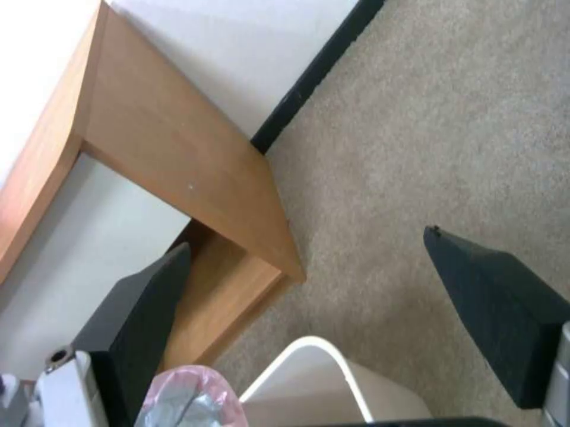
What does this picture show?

It shows a tilted view of a carpeted floor beside a wooden piece of furniture, with dark gripper fingers at the sides and a white open container at the bottom.

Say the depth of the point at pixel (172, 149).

43.8 centimeters

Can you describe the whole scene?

A wooden shelf-like piece of furniture stands against a white wall with a dark baseboard, on a beige-grey carpet. At the bottom are a white open container and something shiny and crinkly with a pink edge. Two dark gripper fingers reach in from the left and right, and the view is tilted.

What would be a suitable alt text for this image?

A gripper's tilted view of wooden furniture, carpet and a white container.

